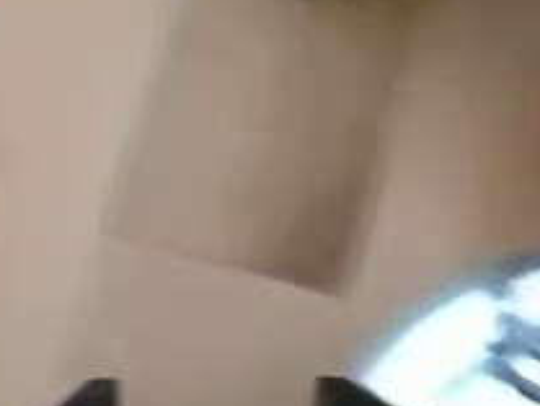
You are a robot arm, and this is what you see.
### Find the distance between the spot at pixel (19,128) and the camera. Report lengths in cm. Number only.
16.0

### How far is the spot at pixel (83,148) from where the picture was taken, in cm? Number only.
16.0

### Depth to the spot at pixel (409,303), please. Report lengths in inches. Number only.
6.0

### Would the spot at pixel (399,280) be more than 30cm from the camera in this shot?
no

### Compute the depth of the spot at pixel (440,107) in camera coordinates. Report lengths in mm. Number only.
165

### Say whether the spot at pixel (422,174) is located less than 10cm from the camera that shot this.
no

